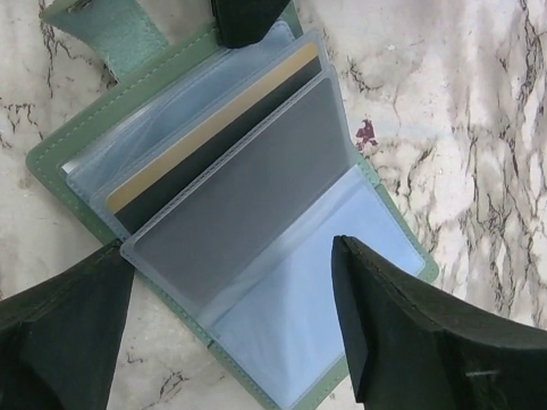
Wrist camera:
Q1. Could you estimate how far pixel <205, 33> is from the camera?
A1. 14.3cm, roughly.

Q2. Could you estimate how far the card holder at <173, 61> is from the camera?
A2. 14.2cm, roughly.

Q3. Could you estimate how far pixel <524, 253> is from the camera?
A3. 24.9cm, roughly.

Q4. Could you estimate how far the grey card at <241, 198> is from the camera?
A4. 16.2cm, roughly.

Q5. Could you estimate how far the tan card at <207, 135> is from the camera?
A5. 14.0cm, roughly.

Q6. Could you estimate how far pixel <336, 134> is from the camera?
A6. 17.8cm, roughly.

